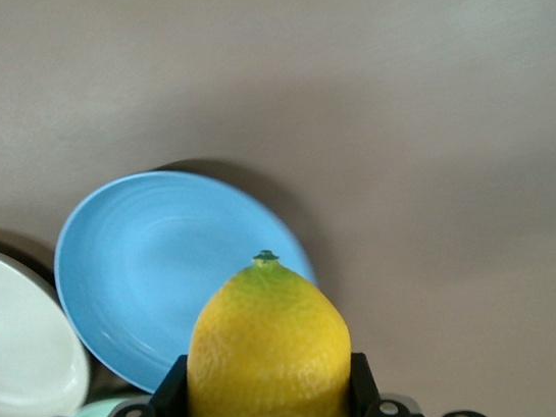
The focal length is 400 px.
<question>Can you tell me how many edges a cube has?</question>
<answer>Twelve</answer>
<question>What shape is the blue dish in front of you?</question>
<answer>Round</answer>
<question>How much distance separates the camera from the lemon at (x=268, y=361)?</question>
<answer>124 mm</answer>
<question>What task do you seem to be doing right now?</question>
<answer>I seem to be moving a lemon held in my gripper, perhaps to put it on a plate.</answer>
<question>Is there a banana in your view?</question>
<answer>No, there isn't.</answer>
